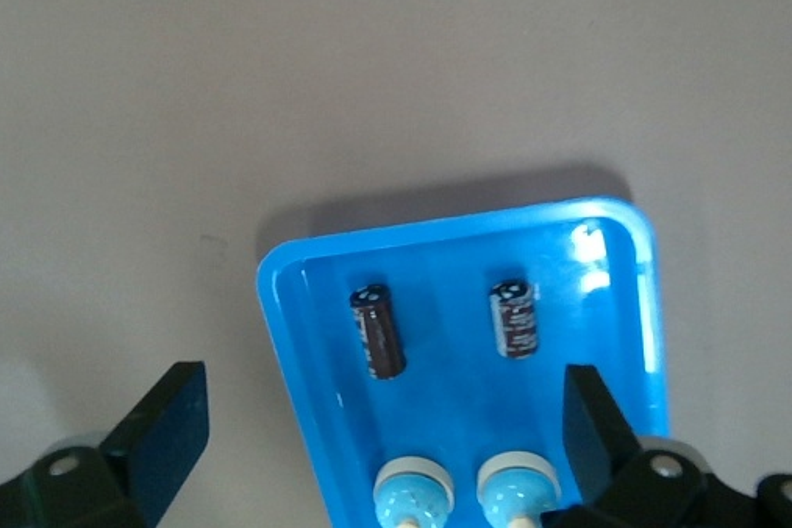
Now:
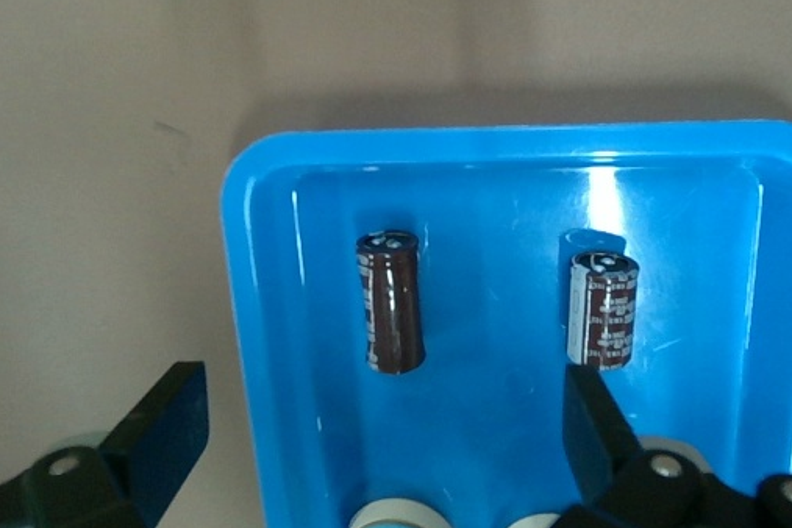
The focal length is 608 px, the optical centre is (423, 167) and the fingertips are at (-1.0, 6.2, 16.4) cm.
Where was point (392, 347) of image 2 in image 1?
[384, 363]
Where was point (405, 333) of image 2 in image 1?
[391, 352]
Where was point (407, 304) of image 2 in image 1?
[389, 333]
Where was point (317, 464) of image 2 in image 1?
[348, 443]
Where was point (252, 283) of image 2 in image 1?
[286, 337]
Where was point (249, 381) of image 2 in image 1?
[294, 399]
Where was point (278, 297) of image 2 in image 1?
[305, 341]
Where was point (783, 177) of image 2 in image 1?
[612, 228]
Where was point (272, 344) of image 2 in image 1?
[305, 372]
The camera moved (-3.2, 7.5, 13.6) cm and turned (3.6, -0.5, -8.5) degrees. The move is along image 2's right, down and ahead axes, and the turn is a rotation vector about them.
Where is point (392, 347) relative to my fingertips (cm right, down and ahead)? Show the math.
Same point in image 1: (384, 363)
Lens distortion: small
Without the rotation = (384, 363) rotated by (-3.6, 0.5, 8.5) degrees = (356, 398)
Parallax in y = 398 − 347 = 51 px
Pixels from centre = 398 − 167 = 231 px
Depth = (focal length × move down − pixels from centre × move ahead) / parallax = (608 × 7.5 − 231 × 13.6) / 51 = (4560 − 3141.6) / 51 = 1418.4 / 51 = 27.8 cm
Right of the camera = (x − centre x) × depth / focal length = (392 − 423) × 27.8 / 608 = -1.4 cm
Down from the camera = (y − centre y) × depth / focal length = (347 − 167) × 27.8 / 608 = 8.2 cm
From the fingertips = (right, down, depth) − fingertips = (-1.4, 8.2, 27.8) − (-1.0, 6.2, 16.4) = (-0.4, 2.0, 11.4) cm
Between the fingers? no
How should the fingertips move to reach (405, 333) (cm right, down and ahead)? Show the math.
Same point in image 1: (391, 352)
Lens distortion: small
Without the rotation = (391, 352) rotated by (-3.6, 0.5, 8.5) degrees = (365, 388)
Parallax in y = 388 − 333 = 55 px
Pixels from centre = 388 − 167 = 221 px
Depth = (focal length × move down − pixels from centre × move ahead) / parallax = (608 × 7.5 − 221 × 13.6) / 55 = (4560 − 3005.6) / 55 = 1554.4 / 55 = 28.3 cm
Right of the camera = (x − centre x) × depth / focal length = (405 − 423) × 28.3 / 608 = -0.8 cm
Down from the camera = (y − centre y) × depth / focal length = (333 − 167) × 28.3 / 608 = 7.7 cm
From the fingertips = (right, down, depth) − fingertips = (-0.8, 7.7, 28.3) − (-1.0, 6.2, 16.4) = (0.2, 1.5, 11.9) cm
Between the fingers? no
